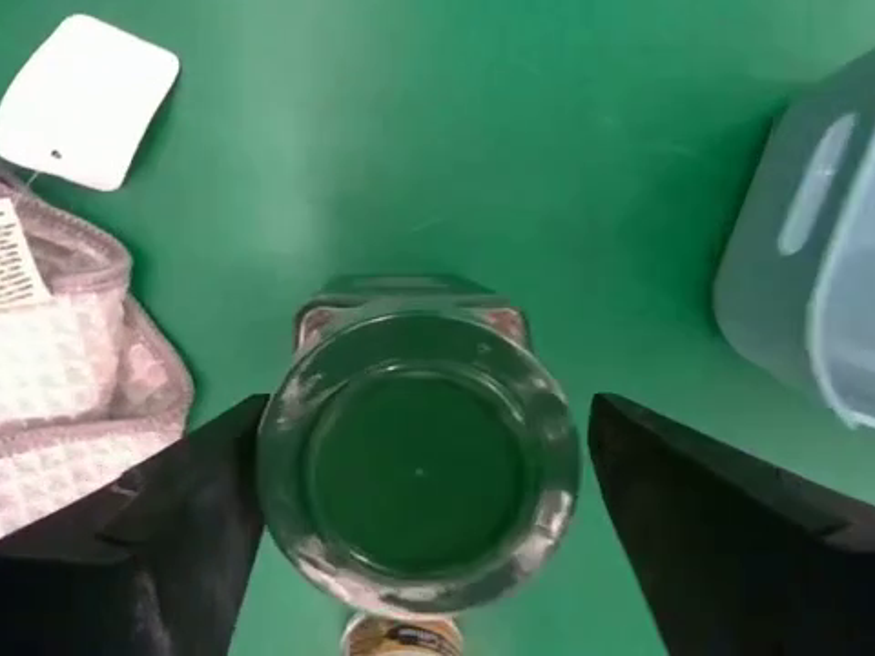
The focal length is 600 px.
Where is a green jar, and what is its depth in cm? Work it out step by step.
Pixel: (420, 445)
Edge pixels: (259, 447), (580, 447)
Apparent span = 580 - 259 = 321 px
True span ~ 4.4 cm
Distance from the camera = focal length * true span / apparent span = 600 * 4.4 / 321 = 8.2 cm
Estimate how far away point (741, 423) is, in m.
0.195
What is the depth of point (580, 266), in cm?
18.7
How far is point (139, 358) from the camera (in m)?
0.179
